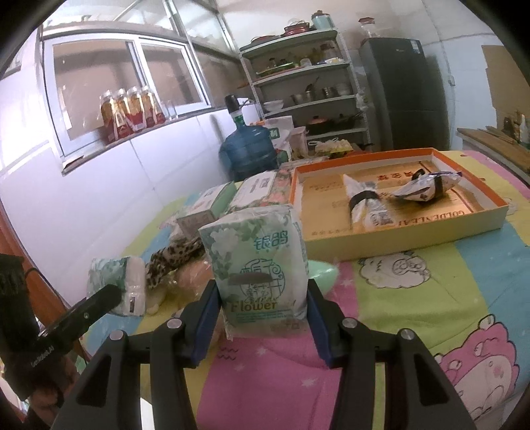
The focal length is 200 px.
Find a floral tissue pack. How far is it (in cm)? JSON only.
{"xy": [254, 247], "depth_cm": 10.1}
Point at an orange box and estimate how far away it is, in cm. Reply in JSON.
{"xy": [337, 237], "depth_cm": 17.5}
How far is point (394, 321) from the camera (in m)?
0.123
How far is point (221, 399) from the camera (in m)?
0.116
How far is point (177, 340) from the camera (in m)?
0.068
